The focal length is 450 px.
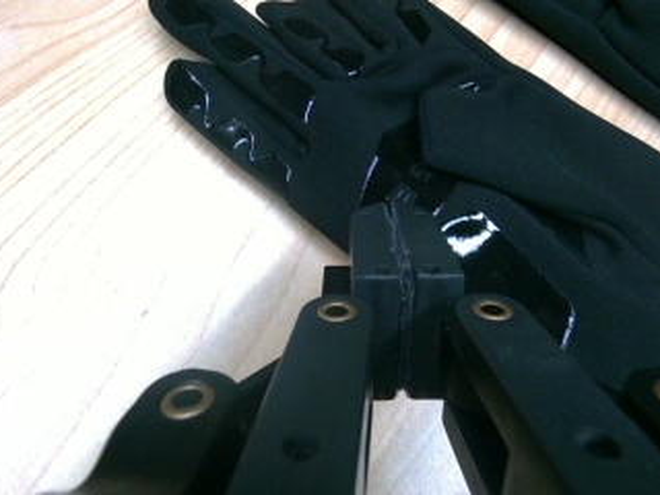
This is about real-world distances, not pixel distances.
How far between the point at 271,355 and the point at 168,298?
33 millimetres

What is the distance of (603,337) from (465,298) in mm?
63

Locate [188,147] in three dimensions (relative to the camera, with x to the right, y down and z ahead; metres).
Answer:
(-0.045, -0.032, 0.146)

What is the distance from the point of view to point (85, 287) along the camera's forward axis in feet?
0.421

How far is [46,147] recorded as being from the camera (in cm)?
14.3

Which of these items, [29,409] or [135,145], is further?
[135,145]

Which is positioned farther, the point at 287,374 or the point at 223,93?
the point at 223,93

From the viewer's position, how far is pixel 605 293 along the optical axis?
0.121 metres

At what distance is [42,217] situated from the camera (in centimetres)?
13.5

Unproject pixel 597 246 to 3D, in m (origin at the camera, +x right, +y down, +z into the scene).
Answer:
(0.082, 0.000, 0.132)

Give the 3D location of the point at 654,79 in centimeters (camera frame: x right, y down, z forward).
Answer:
(12.9, -6.7, 16.9)

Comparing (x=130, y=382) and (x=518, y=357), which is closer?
(x=518, y=357)

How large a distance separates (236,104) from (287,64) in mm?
26

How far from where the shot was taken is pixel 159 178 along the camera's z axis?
14.2cm

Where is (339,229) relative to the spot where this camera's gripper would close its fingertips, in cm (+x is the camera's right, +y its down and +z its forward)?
(-1.4, -0.7, 1.6)

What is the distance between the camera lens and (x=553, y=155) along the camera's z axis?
14.7 cm

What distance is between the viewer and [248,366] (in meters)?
0.124

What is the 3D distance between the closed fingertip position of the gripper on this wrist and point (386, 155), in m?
0.041

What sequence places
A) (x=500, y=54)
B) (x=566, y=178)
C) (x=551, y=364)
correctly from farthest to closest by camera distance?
1. (x=500, y=54)
2. (x=566, y=178)
3. (x=551, y=364)

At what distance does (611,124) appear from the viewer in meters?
0.155

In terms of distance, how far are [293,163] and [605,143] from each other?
4.29 inches

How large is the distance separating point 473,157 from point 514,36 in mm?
74

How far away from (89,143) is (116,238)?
0.113 feet

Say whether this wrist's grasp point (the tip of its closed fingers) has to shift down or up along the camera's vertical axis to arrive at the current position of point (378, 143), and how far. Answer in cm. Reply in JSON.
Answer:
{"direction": "up", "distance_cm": 3.4}

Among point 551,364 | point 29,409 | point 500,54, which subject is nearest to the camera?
point 551,364

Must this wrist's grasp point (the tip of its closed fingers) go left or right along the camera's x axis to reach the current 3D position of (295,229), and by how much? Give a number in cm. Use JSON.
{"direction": "left", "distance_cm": 2.7}

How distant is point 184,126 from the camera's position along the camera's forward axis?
14.8 centimetres
